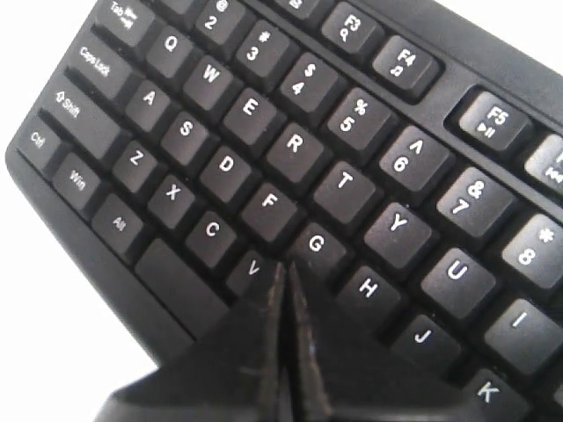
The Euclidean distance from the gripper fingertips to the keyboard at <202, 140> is 6 cm.
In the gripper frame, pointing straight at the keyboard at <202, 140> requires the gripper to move up.
